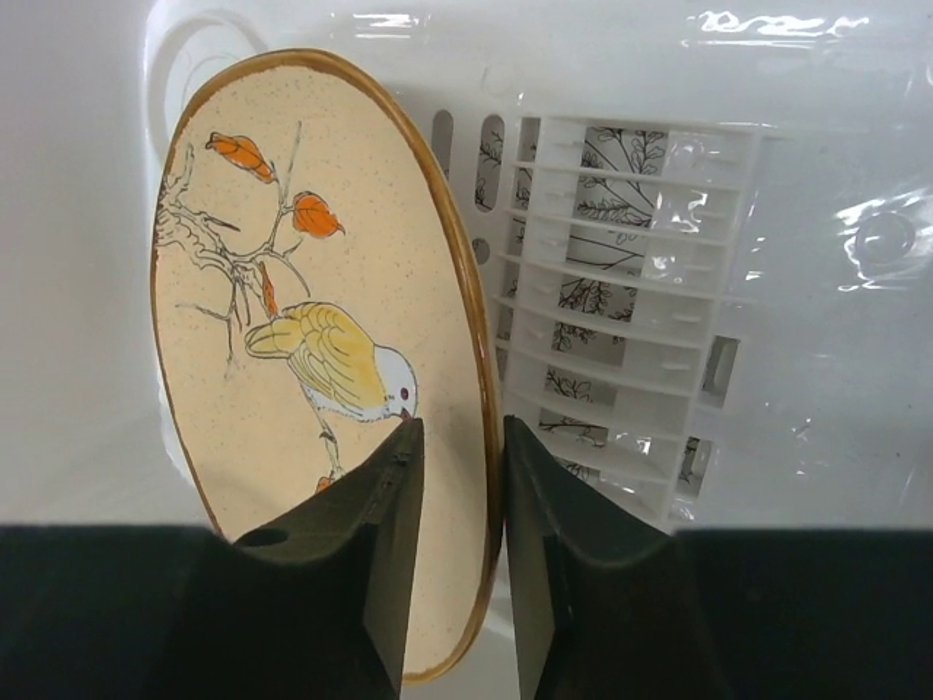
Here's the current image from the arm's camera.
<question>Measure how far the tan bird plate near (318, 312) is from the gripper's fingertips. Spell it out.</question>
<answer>Six centimetres.</answer>
